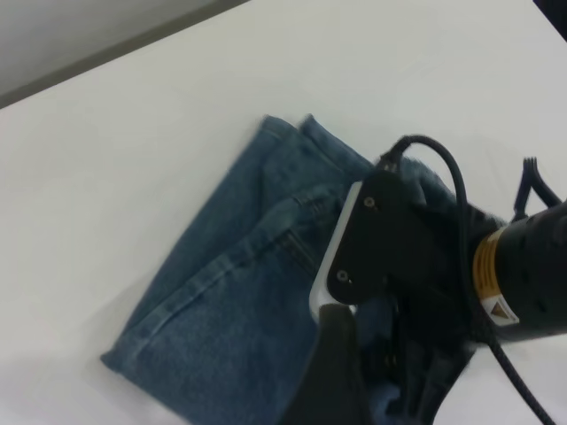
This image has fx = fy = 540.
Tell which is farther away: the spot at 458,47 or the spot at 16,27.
spot at 458,47
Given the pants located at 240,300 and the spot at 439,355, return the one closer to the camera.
spot at 439,355
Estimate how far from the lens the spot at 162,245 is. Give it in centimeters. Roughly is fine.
37
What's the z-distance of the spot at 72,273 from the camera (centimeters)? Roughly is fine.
35
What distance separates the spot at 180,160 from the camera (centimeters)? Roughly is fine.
40
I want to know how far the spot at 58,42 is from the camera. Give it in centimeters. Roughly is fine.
44
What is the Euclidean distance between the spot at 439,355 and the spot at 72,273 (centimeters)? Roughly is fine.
23
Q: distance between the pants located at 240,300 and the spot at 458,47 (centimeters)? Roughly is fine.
32
